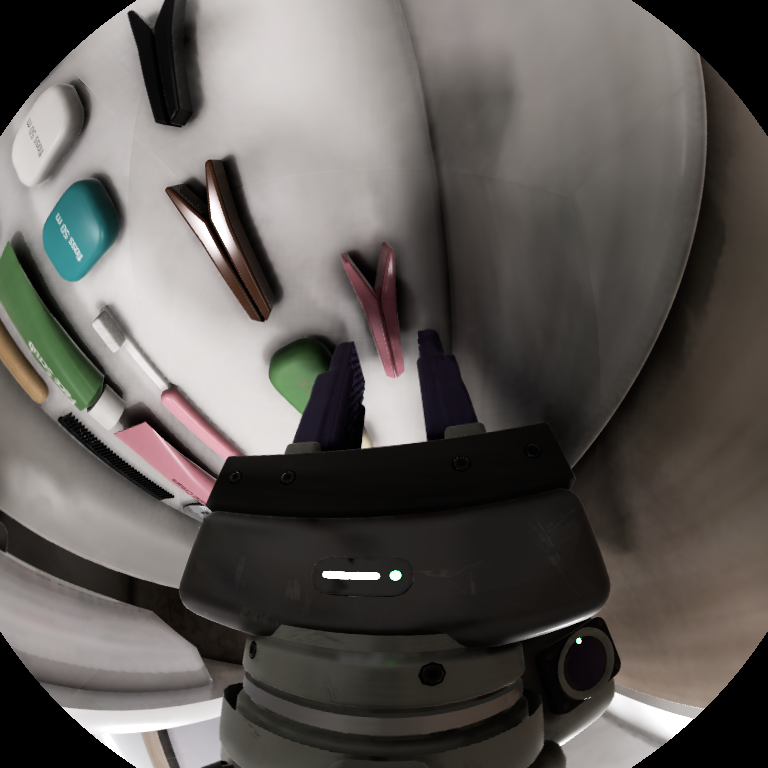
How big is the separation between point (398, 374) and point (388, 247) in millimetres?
77

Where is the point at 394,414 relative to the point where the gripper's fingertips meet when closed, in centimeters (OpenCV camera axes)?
(0.5, 3.9, 6.8)

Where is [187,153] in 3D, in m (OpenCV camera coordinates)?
(-0.085, -0.099, 0.066)

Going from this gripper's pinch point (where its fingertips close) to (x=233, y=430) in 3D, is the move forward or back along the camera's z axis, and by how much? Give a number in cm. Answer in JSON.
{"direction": "forward", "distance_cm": 4.0}

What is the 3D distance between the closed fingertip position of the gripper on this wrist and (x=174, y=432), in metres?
0.186

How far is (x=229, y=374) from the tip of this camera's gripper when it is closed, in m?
0.102

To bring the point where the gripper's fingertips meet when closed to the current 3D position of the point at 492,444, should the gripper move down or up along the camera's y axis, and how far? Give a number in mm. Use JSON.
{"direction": "down", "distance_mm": 29}

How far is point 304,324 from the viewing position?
146mm

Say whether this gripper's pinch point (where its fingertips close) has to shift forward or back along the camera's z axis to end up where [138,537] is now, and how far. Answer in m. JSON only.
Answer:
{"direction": "forward", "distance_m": 0.039}

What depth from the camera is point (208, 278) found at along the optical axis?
0.367ft

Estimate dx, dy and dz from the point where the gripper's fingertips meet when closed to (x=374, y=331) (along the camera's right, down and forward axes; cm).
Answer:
(-0.8, -1.2, -1.2)

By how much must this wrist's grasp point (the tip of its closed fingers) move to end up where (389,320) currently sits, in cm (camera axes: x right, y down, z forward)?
(0.0, -1.8, -1.5)

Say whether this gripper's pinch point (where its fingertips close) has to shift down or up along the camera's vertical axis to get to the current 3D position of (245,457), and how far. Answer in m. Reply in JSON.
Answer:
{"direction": "down", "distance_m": 0.037}

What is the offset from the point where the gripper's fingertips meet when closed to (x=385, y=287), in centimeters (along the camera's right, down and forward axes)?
(-0.3, -3.1, -2.8)

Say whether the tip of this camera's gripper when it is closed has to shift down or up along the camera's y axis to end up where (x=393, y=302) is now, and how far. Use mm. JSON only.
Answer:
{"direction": "up", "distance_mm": 25}

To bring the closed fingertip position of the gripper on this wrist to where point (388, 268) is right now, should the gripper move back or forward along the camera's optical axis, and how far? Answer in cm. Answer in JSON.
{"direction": "back", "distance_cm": 3.5}

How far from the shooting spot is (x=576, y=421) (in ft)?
0.227

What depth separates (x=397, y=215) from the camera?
0.114 metres
